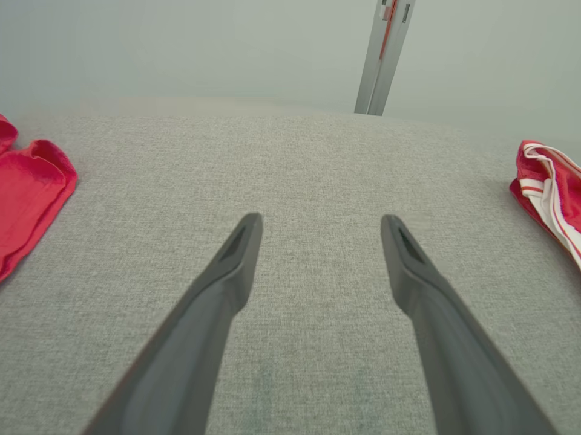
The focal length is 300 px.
What's the range from the camera to the point at (256,400)? -> I'd say 14.8 centimeters.
How much depth separates the point at (534,169) from the point at (275,78)? -> That's about 44.1 centimeters.
Of the point at (132,348) and the point at (361,49), which has the smaller depth? -> The closer one is the point at (132,348).
Quick one: depth of the point at (465,48)? -> The camera is 63.3 centimeters from the point at (465,48).
What's the camera depth reading for the point at (430,168)? -> The camera is 30.4 centimeters from the point at (430,168).
What is the Euclidean distance between the point at (534,169) and the point at (465,48)? -> Around 55.3 centimeters.
